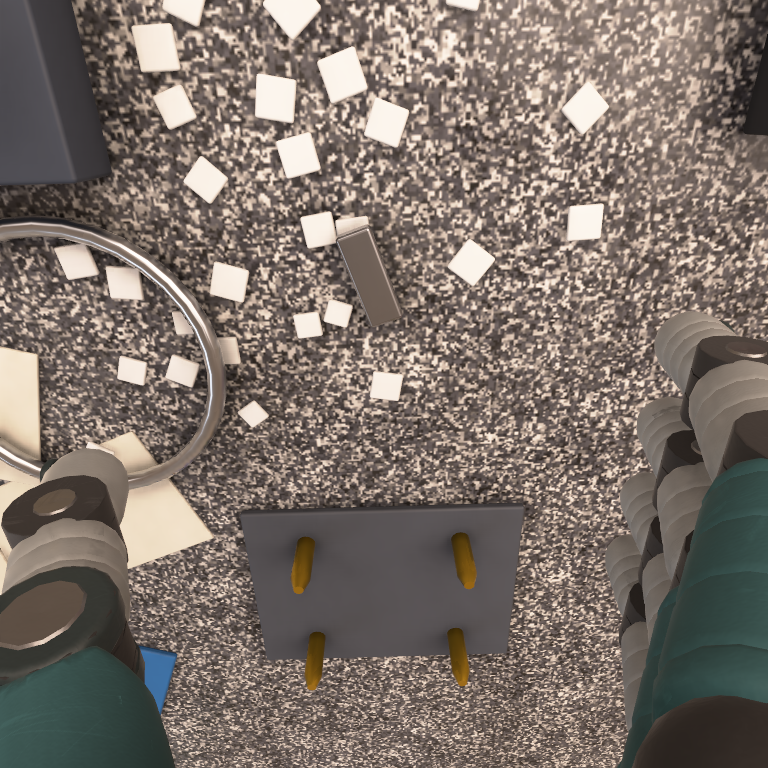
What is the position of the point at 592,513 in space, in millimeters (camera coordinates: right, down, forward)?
(135, 84, 345)

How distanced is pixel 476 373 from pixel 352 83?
156 millimetres

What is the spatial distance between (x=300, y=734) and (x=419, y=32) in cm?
50.6

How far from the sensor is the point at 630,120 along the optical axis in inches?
9.50

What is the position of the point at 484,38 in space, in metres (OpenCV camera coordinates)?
(0.043, -0.147, 0.226)

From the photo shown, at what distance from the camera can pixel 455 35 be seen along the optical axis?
8.89 inches

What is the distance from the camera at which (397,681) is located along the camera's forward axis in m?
0.42

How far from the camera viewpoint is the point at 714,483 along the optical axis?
73 millimetres

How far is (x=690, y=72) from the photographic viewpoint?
0.765 feet

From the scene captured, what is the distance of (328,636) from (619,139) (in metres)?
0.36

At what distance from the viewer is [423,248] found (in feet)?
0.87

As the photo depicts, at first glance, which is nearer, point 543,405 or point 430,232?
point 430,232

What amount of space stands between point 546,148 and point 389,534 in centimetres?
23.9

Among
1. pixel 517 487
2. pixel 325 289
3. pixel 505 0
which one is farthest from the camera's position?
pixel 517 487

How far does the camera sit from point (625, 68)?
0.23 meters

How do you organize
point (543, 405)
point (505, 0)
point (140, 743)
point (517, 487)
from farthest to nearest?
point (517, 487), point (543, 405), point (505, 0), point (140, 743)

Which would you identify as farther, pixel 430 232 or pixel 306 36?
pixel 430 232

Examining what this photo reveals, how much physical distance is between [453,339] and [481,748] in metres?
0.39

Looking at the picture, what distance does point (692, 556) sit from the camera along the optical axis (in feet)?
0.21

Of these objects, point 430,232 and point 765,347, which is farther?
point 430,232

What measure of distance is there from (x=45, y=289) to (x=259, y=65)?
0.16 meters

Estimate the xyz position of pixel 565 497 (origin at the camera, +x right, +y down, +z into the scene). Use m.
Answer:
(0.116, 0.072, 0.339)

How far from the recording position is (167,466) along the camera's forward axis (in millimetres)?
309
